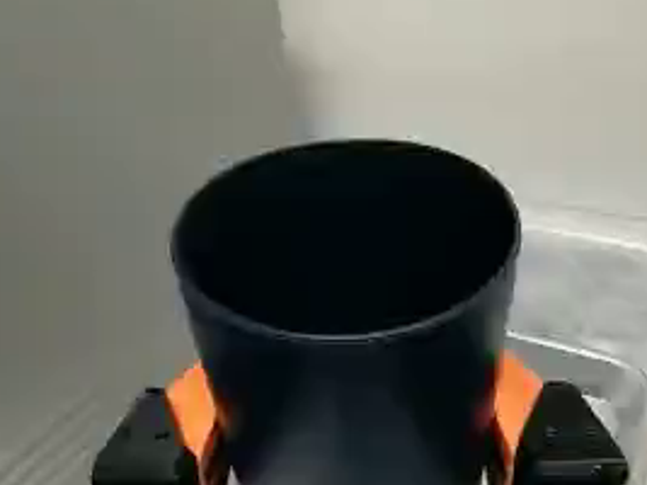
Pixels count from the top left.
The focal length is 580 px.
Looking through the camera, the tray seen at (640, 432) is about 31 cm away.
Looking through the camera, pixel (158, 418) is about 13 cm away.
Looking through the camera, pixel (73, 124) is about 24 cm away.
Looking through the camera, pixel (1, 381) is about 23 cm away.
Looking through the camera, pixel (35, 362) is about 25 cm away.
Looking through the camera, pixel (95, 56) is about 24 cm away.
